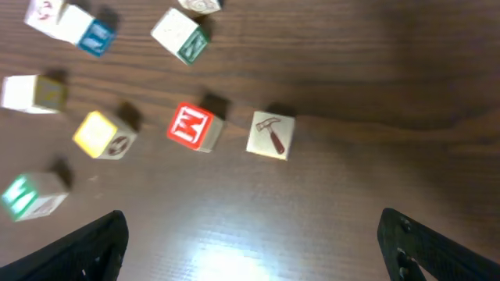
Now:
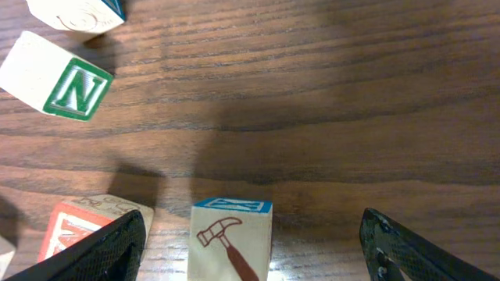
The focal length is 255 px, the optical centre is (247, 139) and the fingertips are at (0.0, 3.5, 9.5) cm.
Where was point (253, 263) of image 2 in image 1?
[283, 141]
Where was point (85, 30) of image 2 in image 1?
[199, 11]
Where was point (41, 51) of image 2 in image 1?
[179, 20]
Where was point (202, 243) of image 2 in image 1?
[258, 129]
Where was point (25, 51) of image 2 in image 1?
[171, 19]
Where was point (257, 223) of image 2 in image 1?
[288, 122]
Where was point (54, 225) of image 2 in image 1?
[178, 113]
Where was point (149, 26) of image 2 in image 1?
[235, 14]
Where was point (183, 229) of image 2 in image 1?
[241, 134]
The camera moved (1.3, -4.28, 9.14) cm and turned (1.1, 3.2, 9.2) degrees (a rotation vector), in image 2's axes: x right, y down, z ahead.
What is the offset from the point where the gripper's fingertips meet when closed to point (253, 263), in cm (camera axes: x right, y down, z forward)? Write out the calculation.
Same point in image 1: (283, 141)
Lens distortion: small
With the camera's turn undone = (283, 141) rotated by (-1.1, -3.2, -9.2) degrees = (269, 141)
Shift in y = 141 − 263 = -122 px
Pixels from centre = 141 − 139 = 2 px
Depth = (focal length × move down − pixels from centre × move ahead) ÷ shift = (255 × (-4.28) − 2 × 9.14) ÷ (-122) = (-1091.4 − 18.28) ÷ (-122) = -1109.68 ÷ (-122) = 9.1 cm
Right of the camera = (x − centre x) × depth ÷ focal length = (253 − 247) × 9.1 ÷ 255 = 0.2 cm
Down from the camera = (y − centre y) × depth ÷ focal length = (263 − 139) × 9.1 ÷ 255 = 4.4 cm
From the fingertips = (right, down, depth) − fingertips = (0.2, 4.4, 9.1) − (0.0, 3.5, 9.5) = (0.2, 0.9, -0.4) cm
Would the fingertips close on that exact spot? yes
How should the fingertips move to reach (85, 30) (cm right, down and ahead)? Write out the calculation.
Same point in image 1: (199, 11)
Lens distortion: small
With the camera's turn undone = (199, 11) rotated by (-1.1, -3.2, -9.2) degrees = (165, 26)
Shift in x = 165 − 85 = 80 px
Pixels from centre = 165 − 247 = -82 px
Depth = (focal length × move right − pixels from centre × move ahead) ÷ shift = (255 × 1.3 − (-82) × 9.14) ÷ 80 = (331.5 − (-749.48)) ÷ 80 = 1080.98 ÷ 80 = 13.5 cm
Right of the camera ≈ -8.7 cm
Down from the camera ≈ -5.9 cm
From the fingertips = (right, down, depth) − fingertips = (-8.7, -5.9, 13.5) − (0.0, 3.5, 9.5) = (-8.7, -9.4, 4.0) cm
Would the fingertips close on that exact spot? no
